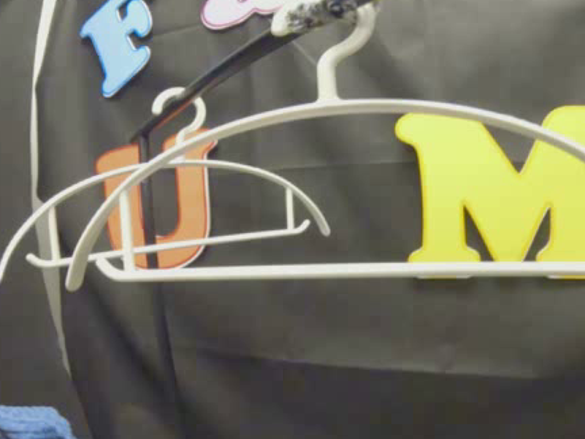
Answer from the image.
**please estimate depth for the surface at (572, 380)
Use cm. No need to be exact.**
Approximately 55 cm

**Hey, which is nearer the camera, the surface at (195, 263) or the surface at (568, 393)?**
The surface at (568, 393)

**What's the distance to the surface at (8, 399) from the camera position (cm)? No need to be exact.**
Approximately 77 cm

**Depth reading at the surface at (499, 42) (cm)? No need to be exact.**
Approximately 60 cm

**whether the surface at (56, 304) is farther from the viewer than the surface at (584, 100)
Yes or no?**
Yes

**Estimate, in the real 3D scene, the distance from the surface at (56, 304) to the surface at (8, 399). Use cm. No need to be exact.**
Approximately 30 cm

